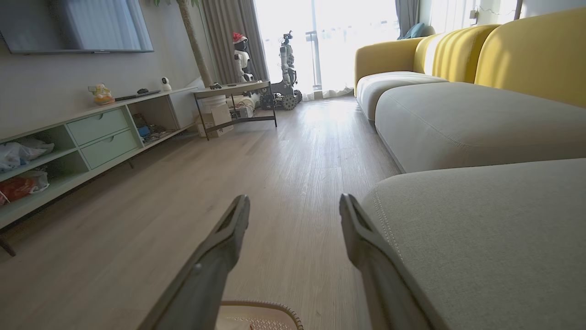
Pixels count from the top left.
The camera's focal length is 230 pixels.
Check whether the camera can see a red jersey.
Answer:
No.
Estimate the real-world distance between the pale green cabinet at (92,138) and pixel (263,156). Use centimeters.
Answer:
The pale green cabinet at (92,138) and pixel (263,156) sit about 110 cm from each other.
